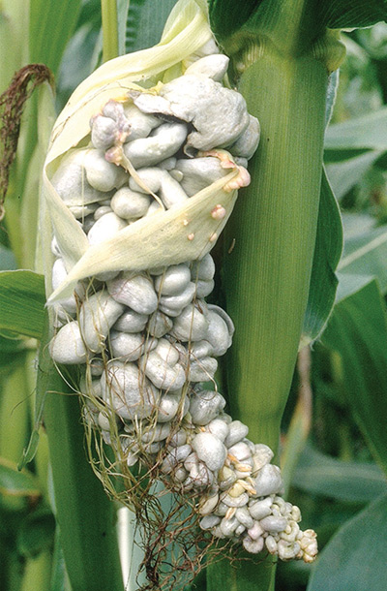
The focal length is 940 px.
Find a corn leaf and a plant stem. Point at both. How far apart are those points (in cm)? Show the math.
Corn leaf: at (323, 264), depth ≈ 47.3 cm
Plant stem: at (274, 236), depth ≈ 38.6 cm
Offset across the image ≈ 3.3 cm
Depth offset = 47.3 - 38.6 = 8.7 cm
Straight-line distance = sqrt(offset across the image^2 + depth offset^2) = sqrt(3.3^2 + 8.7^2) = 9.3 cm
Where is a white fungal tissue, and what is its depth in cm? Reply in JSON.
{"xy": [166, 309], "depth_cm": 35.6}
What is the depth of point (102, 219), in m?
0.35
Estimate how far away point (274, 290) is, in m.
0.39
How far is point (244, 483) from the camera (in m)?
0.38
